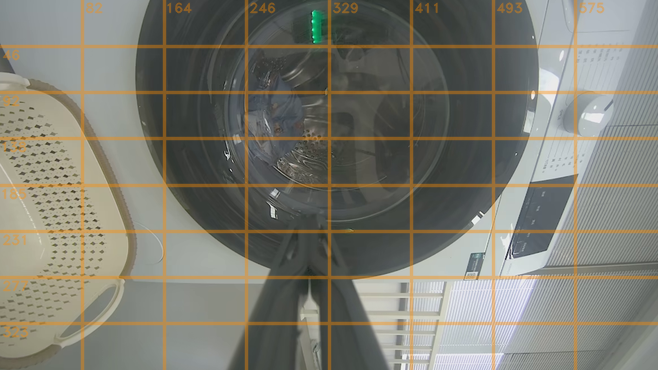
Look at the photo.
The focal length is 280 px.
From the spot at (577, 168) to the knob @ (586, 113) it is 9.3 cm.
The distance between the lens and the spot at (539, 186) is 41.4 cm.
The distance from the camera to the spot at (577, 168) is 40.6 cm.
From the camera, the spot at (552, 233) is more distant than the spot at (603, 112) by 10.6 cm.
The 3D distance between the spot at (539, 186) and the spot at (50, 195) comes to 73.7 cm.
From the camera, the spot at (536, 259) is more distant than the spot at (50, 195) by 10.3 cm.
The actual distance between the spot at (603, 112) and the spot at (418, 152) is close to 23.5 cm.
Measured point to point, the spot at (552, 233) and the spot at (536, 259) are 5.9 cm apart.
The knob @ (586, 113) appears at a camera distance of 35.1 cm.
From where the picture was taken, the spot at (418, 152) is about 39.9 cm away.
